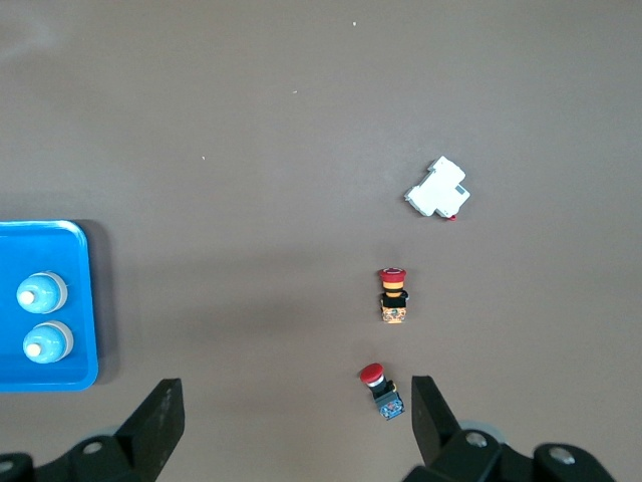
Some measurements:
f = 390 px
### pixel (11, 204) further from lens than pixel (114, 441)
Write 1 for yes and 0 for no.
1

